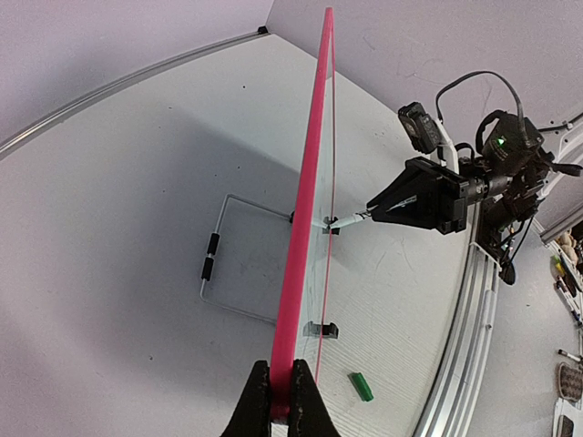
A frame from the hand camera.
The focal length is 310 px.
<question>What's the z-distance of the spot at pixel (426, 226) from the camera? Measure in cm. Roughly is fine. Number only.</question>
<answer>33</answer>
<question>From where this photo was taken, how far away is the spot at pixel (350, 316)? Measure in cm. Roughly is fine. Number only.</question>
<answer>39</answer>
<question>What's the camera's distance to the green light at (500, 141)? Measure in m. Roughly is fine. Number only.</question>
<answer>0.28</answer>
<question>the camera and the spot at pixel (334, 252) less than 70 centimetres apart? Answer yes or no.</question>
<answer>Yes.</answer>
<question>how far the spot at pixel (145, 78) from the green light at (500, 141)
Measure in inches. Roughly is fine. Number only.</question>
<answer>23</answer>
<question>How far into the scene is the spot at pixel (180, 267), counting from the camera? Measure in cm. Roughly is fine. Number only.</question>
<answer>35</answer>
